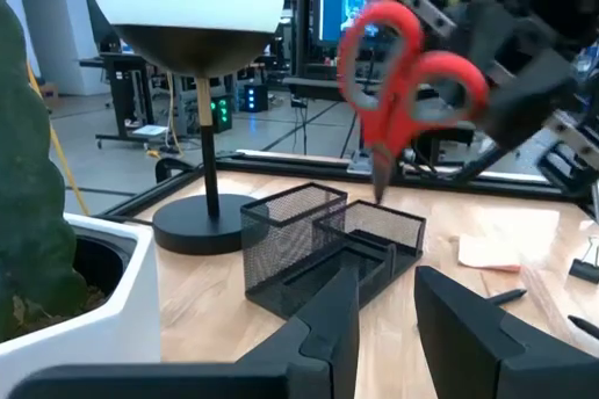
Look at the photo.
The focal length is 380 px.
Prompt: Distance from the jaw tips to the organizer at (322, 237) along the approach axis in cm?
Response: Around 29.5 cm.

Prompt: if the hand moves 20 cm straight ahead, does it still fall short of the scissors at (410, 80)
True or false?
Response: False.

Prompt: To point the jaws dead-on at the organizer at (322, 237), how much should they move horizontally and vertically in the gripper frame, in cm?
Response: Left by 4.2 cm, then down by 11.7 cm.

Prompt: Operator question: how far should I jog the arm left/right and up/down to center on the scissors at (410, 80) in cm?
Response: Right by 1.7 cm, then up by 5.3 cm.

